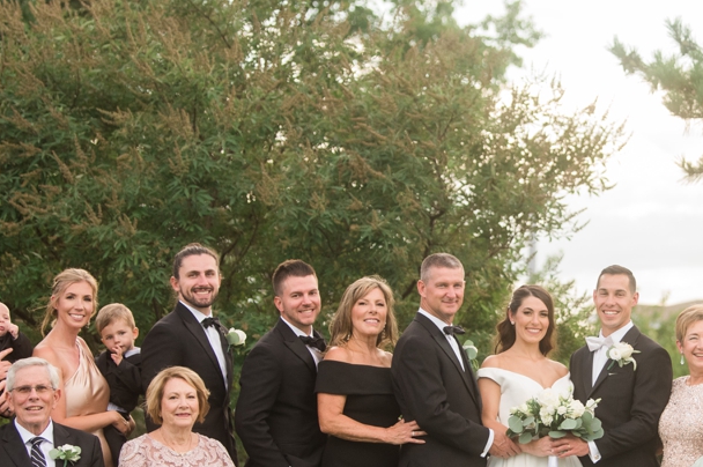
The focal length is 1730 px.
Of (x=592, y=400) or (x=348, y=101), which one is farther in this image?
(x=348, y=101)

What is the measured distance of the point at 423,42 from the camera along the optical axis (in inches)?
729

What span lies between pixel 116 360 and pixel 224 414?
23.1 inches

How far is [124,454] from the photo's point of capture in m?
7.99

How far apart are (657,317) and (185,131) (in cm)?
2870

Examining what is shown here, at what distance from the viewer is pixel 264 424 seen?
8.26 meters

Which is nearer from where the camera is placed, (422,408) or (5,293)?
(422,408)

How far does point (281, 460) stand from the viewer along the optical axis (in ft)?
27.0

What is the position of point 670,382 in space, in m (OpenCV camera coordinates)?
(1.53, 0.71, 8.21)

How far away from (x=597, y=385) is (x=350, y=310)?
1.24 m

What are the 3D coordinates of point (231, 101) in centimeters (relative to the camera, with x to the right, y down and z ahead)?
(-88, -97, 1305)

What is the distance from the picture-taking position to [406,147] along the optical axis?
12551 millimetres

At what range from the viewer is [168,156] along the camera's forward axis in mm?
12798

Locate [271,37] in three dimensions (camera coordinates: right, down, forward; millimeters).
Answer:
(-640, -1584, 14294)

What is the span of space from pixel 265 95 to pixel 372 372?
5.49m

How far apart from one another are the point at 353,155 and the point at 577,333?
3024 millimetres

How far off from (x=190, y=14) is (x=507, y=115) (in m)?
2.99

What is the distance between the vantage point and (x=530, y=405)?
7.92 metres

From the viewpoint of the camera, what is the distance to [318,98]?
43.4 ft

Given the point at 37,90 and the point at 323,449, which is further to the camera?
the point at 37,90

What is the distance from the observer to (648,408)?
322 inches
